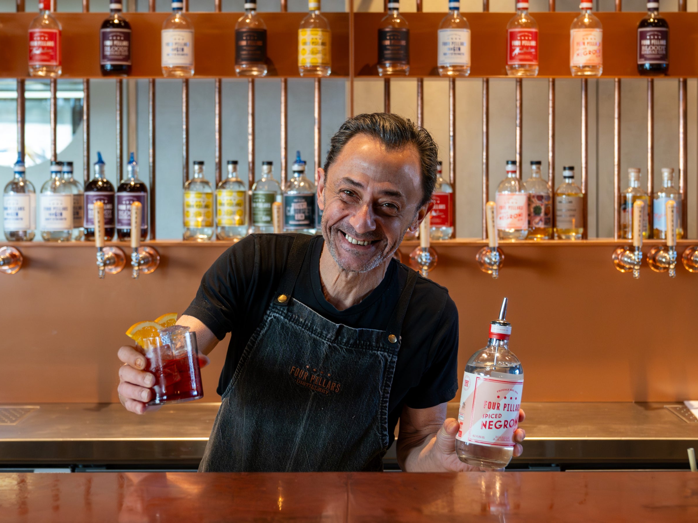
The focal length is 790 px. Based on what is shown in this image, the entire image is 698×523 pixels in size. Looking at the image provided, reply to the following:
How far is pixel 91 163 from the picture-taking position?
3.84 m

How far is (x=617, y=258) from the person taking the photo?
102 inches

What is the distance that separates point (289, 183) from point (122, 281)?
2.11 feet

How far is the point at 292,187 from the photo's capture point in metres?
2.56

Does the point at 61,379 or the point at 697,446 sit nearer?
the point at 697,446

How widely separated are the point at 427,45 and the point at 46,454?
67.4 inches

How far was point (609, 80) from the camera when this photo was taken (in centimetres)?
392

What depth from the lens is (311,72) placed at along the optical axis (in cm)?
253

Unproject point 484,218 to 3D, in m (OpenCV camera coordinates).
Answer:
(0.46, -0.15, 2.67)

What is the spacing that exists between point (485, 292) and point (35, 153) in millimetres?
2365

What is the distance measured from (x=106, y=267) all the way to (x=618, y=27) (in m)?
1.84

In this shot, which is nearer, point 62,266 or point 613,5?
point 62,266

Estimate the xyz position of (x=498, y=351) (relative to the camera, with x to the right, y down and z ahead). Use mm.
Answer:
(232, 140, 1228)

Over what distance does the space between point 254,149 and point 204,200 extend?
38 cm

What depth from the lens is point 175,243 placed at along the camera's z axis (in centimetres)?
255

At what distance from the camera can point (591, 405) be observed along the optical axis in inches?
103

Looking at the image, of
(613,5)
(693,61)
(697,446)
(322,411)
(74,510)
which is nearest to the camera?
(74,510)

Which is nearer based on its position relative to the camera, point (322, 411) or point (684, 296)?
point (322, 411)

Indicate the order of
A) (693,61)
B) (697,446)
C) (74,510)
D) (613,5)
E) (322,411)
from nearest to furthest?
(74,510) < (322,411) < (697,446) < (693,61) < (613,5)

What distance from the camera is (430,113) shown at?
3.88m

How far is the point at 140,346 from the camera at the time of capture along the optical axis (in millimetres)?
1231

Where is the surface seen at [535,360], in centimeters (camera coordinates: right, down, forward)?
(62, 33, 265)

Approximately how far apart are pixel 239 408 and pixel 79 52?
61.8 inches
